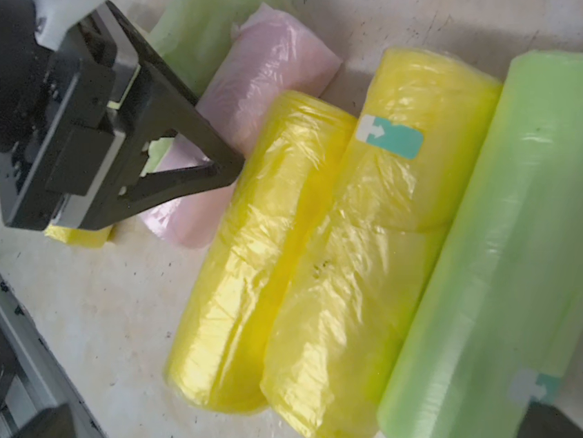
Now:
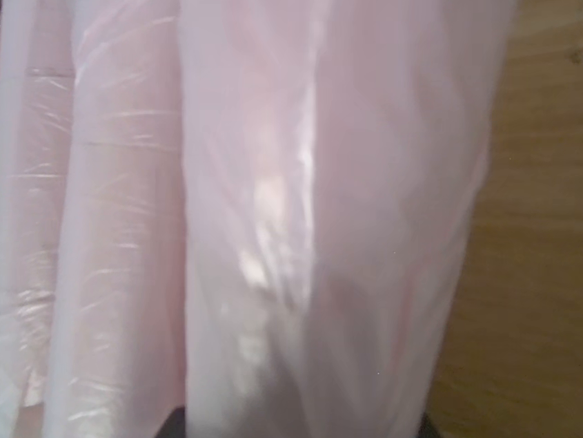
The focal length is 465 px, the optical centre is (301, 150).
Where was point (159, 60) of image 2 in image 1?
out of view
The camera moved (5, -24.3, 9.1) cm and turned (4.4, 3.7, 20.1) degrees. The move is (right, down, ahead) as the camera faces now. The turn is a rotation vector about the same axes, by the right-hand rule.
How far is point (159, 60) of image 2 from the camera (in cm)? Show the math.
Same point in image 1: out of view, so can't triangulate
Depth by eye ≈ 10.7 cm
